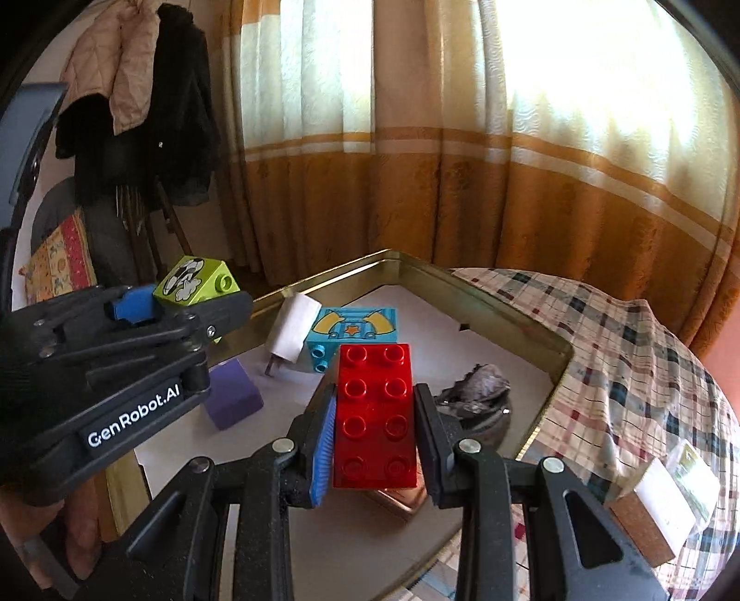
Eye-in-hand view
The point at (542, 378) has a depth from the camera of 191 mm.
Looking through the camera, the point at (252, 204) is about 1202 mm away.
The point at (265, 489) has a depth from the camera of 57 mm.
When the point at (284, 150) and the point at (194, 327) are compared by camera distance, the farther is the point at (284, 150).
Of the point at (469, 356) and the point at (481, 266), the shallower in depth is the point at (469, 356).
